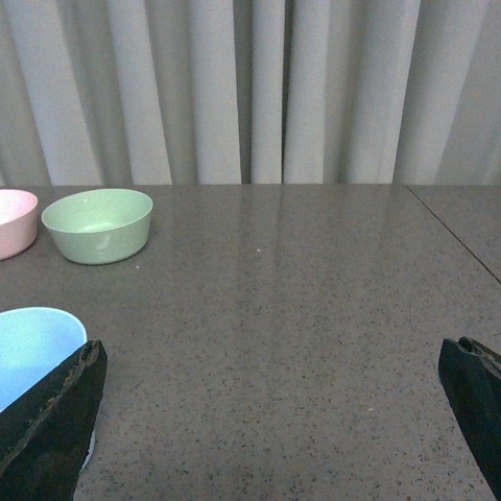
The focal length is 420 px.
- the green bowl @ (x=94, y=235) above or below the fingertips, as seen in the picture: above
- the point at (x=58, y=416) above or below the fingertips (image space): below
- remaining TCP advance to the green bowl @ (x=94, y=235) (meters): 0.29
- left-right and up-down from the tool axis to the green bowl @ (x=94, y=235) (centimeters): 14 to the left, then 12 down
